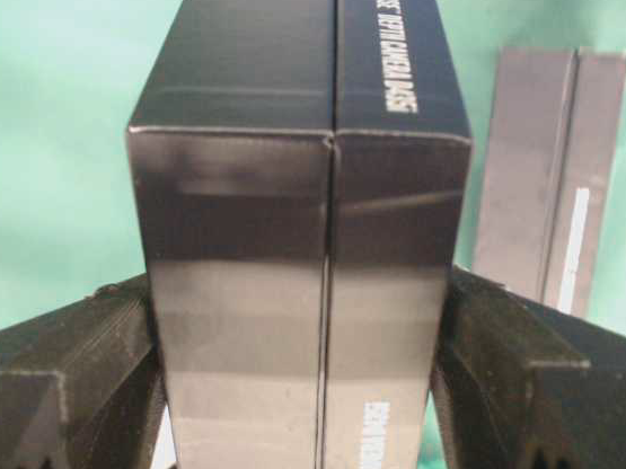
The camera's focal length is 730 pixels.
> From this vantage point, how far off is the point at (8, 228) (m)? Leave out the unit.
0.492
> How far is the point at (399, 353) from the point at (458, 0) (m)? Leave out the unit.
0.320
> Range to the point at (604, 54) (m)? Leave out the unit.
0.312
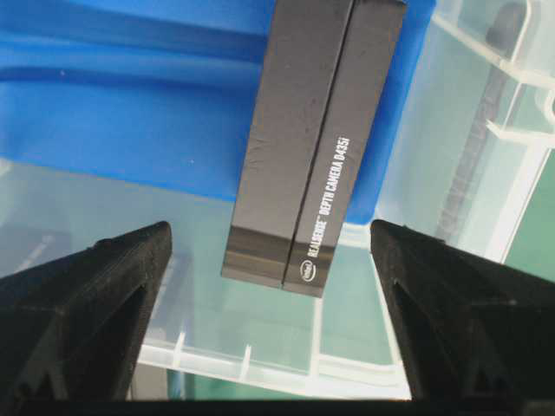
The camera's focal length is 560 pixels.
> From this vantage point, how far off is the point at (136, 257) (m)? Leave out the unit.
0.133
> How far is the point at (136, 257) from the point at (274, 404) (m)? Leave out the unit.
0.070
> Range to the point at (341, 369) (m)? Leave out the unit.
0.255
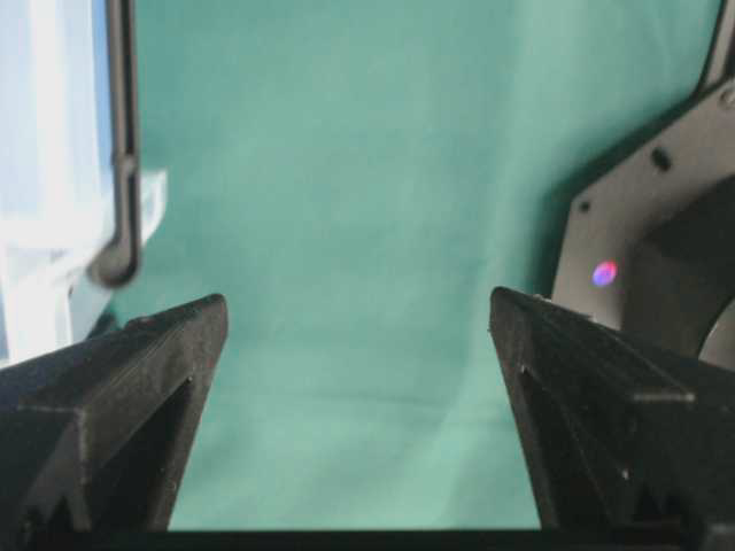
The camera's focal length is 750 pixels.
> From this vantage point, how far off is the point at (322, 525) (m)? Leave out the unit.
0.455
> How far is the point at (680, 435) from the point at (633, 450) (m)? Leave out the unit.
0.012
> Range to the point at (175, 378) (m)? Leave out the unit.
0.131
